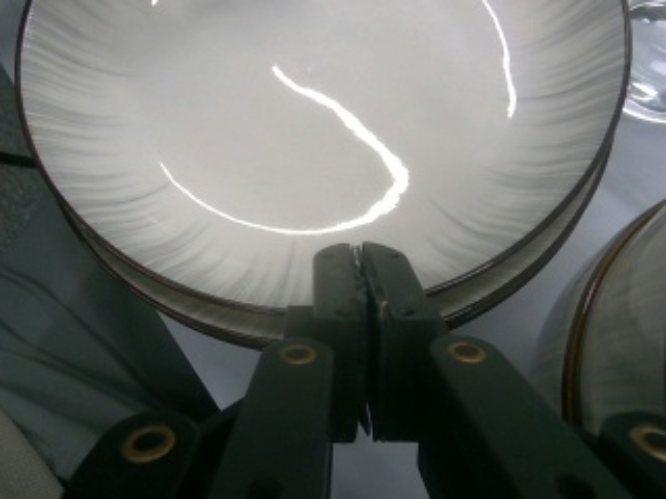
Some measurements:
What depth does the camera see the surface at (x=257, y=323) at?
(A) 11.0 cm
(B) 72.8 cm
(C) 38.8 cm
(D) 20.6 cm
(A)
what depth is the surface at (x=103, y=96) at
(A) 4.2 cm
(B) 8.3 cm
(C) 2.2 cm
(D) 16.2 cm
(D)
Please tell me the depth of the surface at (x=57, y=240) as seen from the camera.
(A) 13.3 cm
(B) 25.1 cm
(B)
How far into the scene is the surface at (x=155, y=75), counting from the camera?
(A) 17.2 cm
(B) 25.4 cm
(A)
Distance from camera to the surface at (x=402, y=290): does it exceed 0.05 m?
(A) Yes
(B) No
(A)
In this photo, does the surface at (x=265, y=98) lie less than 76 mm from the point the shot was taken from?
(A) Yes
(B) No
(B)
